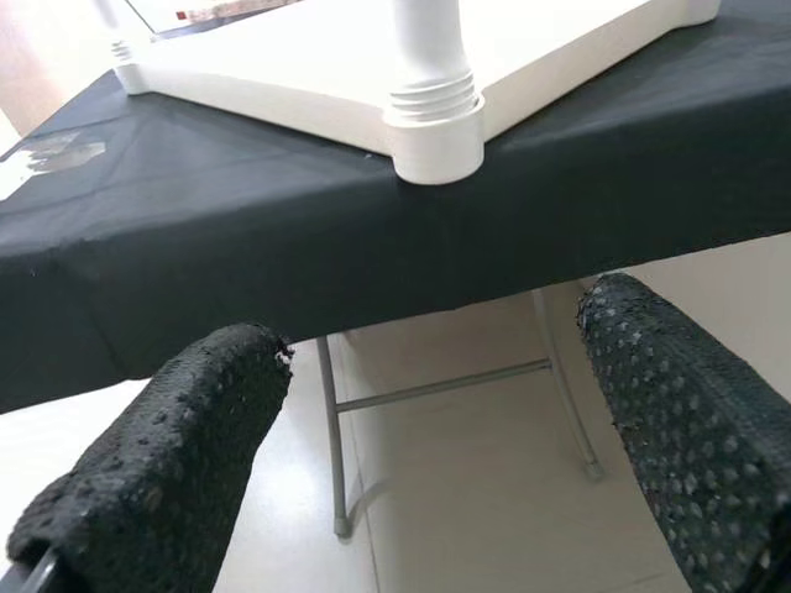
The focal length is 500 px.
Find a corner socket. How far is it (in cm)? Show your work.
Pixel: (434, 124)
Opposite edges: (392, 152), (484, 136)
Size in the image = √((484 − 392)² + (152 − 136)²) = 93 px
True size ≈ 4.7 cm
Depth = focal length × true size / size in the image = 500 × 4.7 / 93 = 25.3 cm
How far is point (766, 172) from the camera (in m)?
0.286
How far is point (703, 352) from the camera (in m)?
0.070
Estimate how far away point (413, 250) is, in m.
0.278
